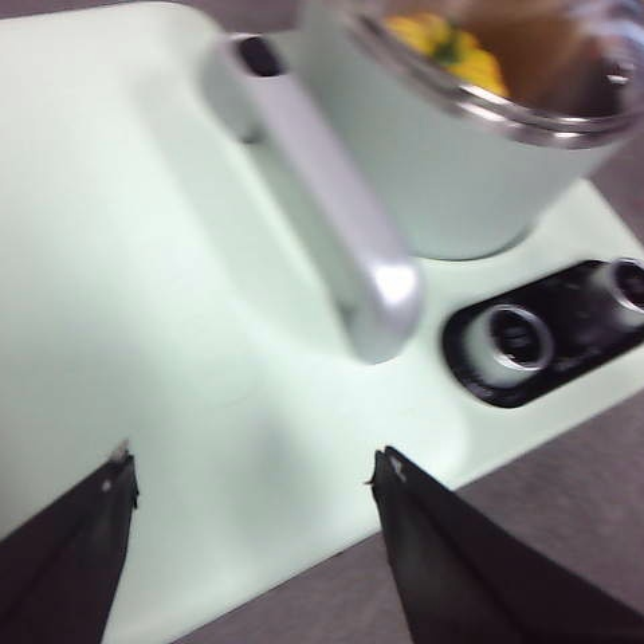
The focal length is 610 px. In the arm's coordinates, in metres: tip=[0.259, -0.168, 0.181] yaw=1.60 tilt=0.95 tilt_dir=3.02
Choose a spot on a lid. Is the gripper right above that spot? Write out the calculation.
Lid: pixel (529, 59)
Spot straight below the gripper: (214, 527)
Gap right in the image ≈ 0.144 m
Gap up in the image ≈ 0.221 m
Image right, in the arm's axes = (cos(yaw), sin(yaw)) = (cos(1.60), sin(1.60)) = (-0.029, 1.000)
Image up, in the arm's axes = (-sin(yaw), cos(yaw)) = (-1.000, -0.029)
Move = gap right × image right + gap up × image up = 0.144 × (-0.029, 1.000) + 0.221 × (-1.000, -0.029) = (-0.225, 0.138) m
Goal = tip + move = (0.259, -0.168) + (-0.225, 0.138) = (0.034, -0.030) m
Length of the move = √((-0.225)² + 0.138²) = 0.264 m
Lined up (within 0.02 m)? 0.264 ≥ 0.02, so no
